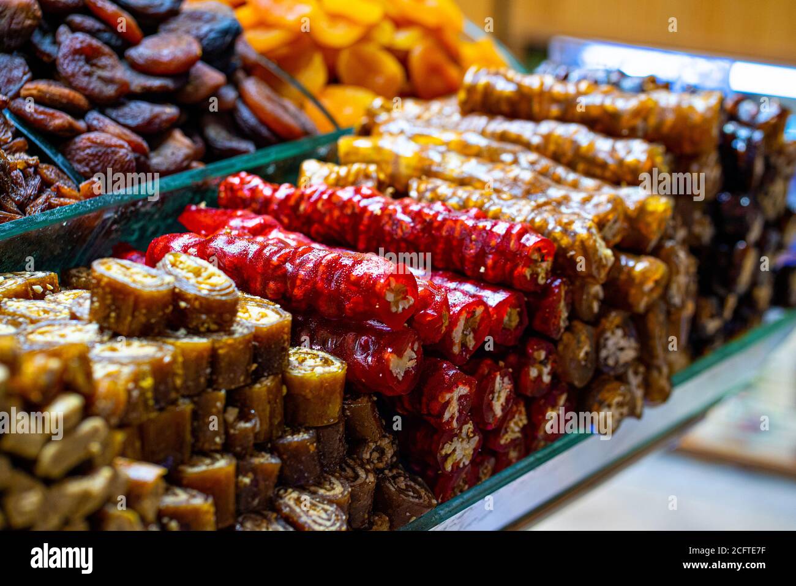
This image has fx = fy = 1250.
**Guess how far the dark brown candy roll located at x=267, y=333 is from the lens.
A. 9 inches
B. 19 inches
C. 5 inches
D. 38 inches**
B. 19 inches

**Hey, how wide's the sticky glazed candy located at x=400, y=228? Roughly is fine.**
1 inch

